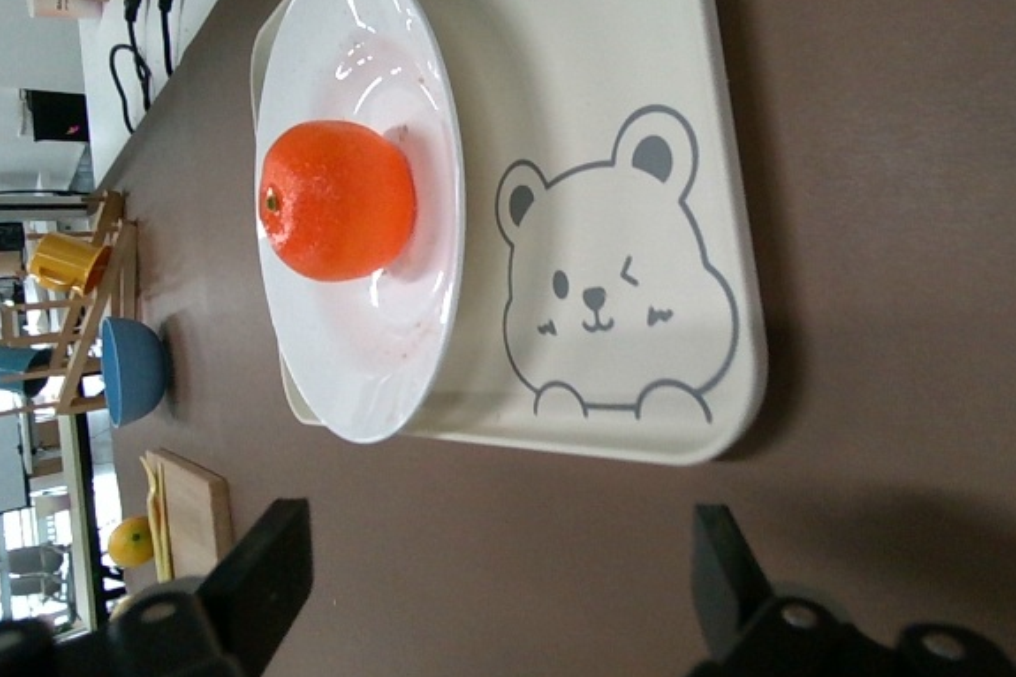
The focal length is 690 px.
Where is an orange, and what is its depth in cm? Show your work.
Position in the image: (338, 186)
Endpoints: (337, 121), (337, 280)
Span in the image = 280 − 121 = 159 px
True span ≈ 7.2 cm
Distance from the camera = focal length × true span / span in the image = 690 × 7.2 / 159 = 31.2 cm
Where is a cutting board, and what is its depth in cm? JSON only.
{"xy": [200, 525], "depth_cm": 68.8}
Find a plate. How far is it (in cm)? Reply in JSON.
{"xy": [354, 57], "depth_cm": 34.8}
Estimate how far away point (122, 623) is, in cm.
10.3
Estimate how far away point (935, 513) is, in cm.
16.5
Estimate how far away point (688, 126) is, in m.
0.210
